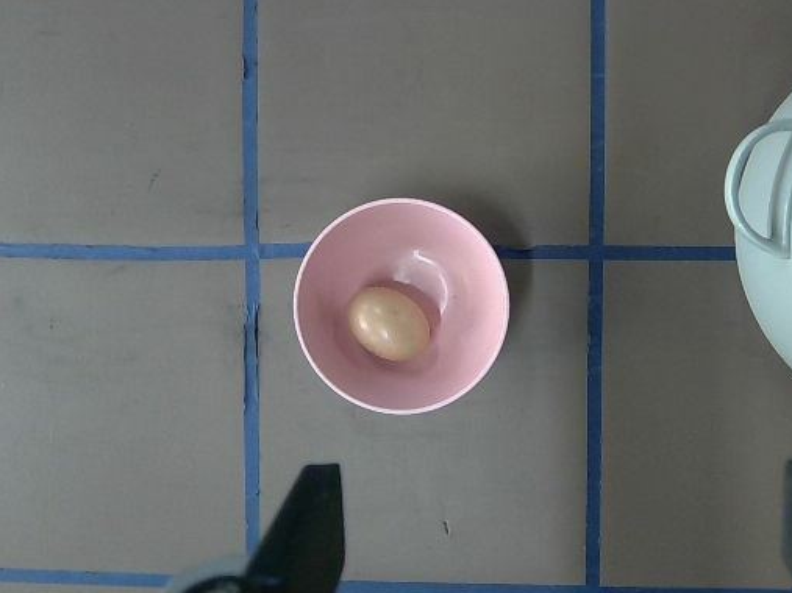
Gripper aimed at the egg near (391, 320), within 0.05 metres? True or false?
false
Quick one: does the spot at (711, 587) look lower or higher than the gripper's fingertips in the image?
lower
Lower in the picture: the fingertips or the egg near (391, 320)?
the fingertips
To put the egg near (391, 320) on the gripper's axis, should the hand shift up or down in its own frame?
down
